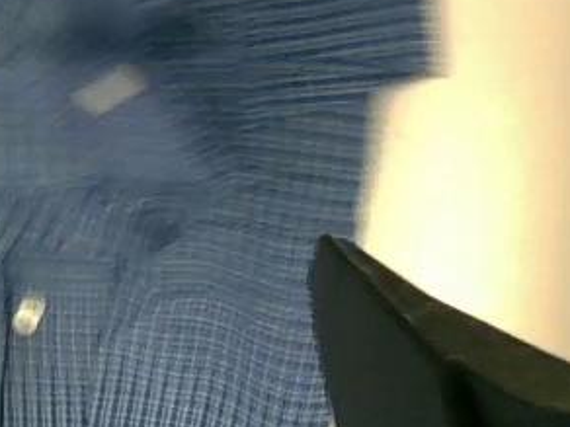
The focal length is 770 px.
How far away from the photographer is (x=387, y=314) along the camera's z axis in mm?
104

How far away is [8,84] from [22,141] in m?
0.026

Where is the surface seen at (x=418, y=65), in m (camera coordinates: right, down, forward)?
(0.057, -0.065, 0.344)

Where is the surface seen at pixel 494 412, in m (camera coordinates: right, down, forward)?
(0.018, 0.018, 0.073)

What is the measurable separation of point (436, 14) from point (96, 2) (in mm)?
148

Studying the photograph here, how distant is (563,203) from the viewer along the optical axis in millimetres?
369

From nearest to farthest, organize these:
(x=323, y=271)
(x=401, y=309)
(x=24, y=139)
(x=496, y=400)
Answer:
(x=496, y=400), (x=401, y=309), (x=323, y=271), (x=24, y=139)

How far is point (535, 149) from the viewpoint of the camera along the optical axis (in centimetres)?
36.2

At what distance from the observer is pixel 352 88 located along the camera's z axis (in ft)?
1.114

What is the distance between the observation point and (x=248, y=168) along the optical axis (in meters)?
0.343

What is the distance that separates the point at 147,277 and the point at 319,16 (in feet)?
0.458

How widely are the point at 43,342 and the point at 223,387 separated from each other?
8.9 centimetres

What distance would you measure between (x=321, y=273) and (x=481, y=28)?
23.5cm

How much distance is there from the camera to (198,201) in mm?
344

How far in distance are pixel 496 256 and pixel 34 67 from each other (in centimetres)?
22.6

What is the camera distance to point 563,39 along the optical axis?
352mm

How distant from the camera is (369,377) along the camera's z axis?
0.369 feet

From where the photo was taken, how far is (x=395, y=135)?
0.356 m

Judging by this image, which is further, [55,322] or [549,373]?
[55,322]

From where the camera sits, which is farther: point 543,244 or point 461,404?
point 543,244

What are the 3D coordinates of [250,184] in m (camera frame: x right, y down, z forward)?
(-0.016, -0.013, 0.344)

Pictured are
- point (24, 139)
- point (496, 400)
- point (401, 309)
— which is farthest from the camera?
point (24, 139)
